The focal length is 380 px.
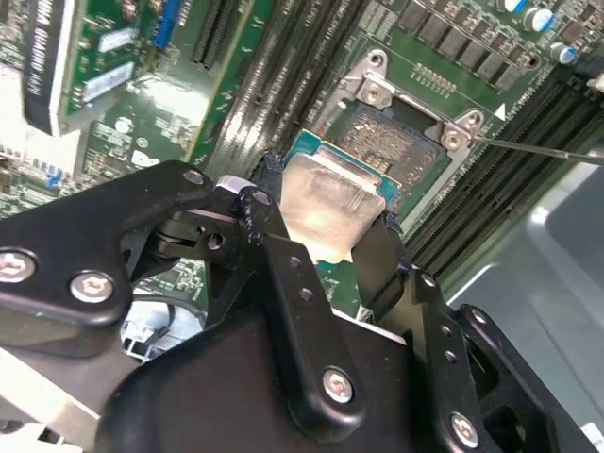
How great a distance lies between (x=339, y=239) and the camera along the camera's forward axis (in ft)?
0.506

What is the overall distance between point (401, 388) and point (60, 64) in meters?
0.119

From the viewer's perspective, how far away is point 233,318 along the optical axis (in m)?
0.074

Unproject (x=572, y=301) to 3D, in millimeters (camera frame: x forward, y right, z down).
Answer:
(167, 123, 35)

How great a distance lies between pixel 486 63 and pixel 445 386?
14.2 cm

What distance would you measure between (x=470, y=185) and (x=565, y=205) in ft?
0.165

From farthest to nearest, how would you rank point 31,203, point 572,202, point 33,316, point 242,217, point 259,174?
point 31,203 > point 572,202 > point 259,174 > point 242,217 > point 33,316

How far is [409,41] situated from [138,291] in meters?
0.215

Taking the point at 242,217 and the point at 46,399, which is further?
the point at 242,217

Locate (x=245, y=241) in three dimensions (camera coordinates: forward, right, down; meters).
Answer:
(0.099, -0.014, 0.004)

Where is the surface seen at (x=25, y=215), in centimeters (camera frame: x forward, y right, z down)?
(6.6, -4.9, -0.2)

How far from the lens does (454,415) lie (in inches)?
2.71

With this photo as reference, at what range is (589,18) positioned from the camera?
15.4 cm

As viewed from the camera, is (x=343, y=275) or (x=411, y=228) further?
(x=343, y=275)

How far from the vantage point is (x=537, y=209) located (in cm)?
20.3

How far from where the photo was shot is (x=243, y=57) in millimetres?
147

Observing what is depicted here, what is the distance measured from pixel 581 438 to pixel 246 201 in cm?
9.8

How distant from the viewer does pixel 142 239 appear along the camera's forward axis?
0.286 feet

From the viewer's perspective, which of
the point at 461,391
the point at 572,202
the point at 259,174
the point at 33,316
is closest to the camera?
the point at 33,316

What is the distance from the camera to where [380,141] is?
0.182 meters

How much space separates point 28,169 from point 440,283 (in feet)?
0.803

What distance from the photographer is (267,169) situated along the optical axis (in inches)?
5.23

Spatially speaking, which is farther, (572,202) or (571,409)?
(572,202)
